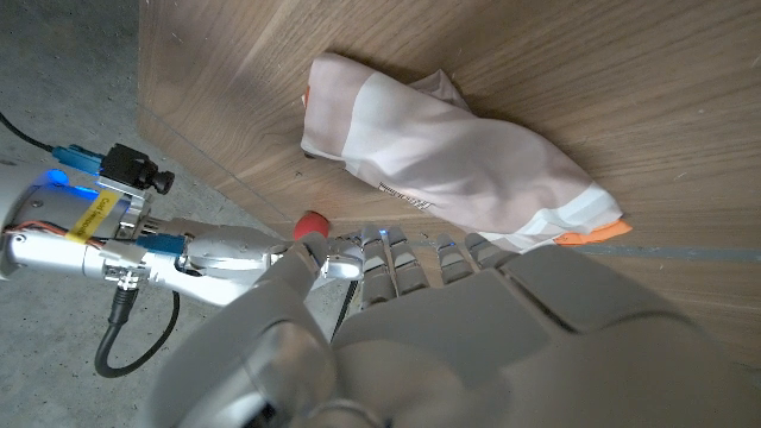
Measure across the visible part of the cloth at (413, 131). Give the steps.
Actual size ~ 29.8 cm
Opposite edges: (309, 81), (607, 224)
Size in the image = sqrt((607 - 309)**2 + (224 - 81)**2) = 331 px
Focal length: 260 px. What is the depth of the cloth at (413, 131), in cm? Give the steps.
Distance = focal length * actual size / size in the image = 260 * 29.8 / 331 = 23.4 cm
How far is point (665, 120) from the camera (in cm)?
17.9
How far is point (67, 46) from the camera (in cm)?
69.8
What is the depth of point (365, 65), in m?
0.234
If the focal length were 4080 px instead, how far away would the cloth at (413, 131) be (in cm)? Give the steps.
Distance = focal length * actual size / size in the image = 4080 * 29.8 / 331 = 367.3 cm
